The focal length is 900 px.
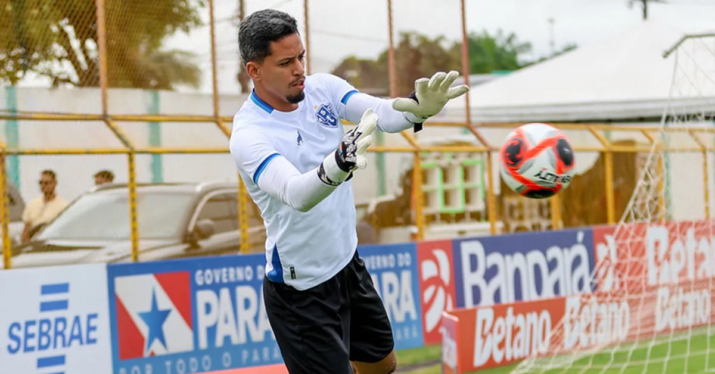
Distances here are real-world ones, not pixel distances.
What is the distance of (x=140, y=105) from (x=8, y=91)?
4.09ft

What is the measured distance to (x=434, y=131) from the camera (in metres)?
11.8

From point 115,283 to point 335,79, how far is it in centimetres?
364

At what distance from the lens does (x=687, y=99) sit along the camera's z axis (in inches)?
399

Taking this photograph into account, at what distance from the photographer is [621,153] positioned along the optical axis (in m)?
12.1

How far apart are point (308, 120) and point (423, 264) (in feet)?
16.4

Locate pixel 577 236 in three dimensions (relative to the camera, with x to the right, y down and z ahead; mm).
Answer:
(2375, 530, 9672)

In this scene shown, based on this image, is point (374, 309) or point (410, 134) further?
point (410, 134)

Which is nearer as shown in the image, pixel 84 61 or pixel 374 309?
pixel 374 309

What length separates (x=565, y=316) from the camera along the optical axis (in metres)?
7.84

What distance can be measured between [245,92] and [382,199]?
7.37ft

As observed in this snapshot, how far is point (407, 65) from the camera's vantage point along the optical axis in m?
11.0

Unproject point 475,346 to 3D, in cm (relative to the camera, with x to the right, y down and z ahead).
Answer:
(96, 129, 725)

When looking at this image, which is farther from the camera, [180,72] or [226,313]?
[180,72]

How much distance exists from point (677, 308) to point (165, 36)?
571cm

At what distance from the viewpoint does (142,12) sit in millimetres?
8305

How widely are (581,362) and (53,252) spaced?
4557 millimetres

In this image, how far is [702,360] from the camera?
26.0 feet

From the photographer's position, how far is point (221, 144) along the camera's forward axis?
28.2 ft

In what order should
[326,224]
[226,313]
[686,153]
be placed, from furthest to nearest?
[686,153]
[226,313]
[326,224]

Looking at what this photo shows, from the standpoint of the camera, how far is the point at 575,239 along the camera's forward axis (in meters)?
9.65

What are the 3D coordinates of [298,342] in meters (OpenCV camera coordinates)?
(-0.24, 0.63, 3.64)

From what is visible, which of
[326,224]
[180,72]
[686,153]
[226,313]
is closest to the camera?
[326,224]
